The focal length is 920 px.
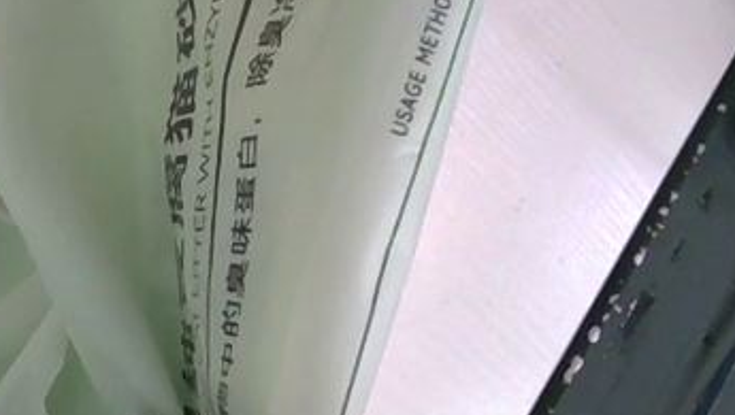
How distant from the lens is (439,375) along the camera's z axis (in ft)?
0.97

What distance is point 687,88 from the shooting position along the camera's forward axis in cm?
35.9

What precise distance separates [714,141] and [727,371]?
85 mm

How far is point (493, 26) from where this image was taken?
31.4cm

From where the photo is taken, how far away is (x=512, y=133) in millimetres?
316

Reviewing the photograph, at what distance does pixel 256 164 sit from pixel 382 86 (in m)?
0.02

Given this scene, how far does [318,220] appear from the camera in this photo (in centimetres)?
10.1

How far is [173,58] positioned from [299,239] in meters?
0.04

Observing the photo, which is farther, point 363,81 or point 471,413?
point 471,413

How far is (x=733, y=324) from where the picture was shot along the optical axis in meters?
0.36

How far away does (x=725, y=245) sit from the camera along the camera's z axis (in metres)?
0.36

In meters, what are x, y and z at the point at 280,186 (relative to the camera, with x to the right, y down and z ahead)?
(-0.010, -0.002, 0.106)

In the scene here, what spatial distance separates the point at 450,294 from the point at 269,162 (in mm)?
198

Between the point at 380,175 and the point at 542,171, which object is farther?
the point at 542,171

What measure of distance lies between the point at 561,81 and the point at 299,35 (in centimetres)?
23.1

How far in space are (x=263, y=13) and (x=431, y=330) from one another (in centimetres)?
19.2

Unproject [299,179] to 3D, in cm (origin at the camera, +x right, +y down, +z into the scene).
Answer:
(-0.8, -0.3, 10.4)

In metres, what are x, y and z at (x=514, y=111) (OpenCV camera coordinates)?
(0.046, -0.030, 0.317)

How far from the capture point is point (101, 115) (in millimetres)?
144

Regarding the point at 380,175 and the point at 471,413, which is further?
the point at 471,413

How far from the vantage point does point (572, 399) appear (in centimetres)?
32.1
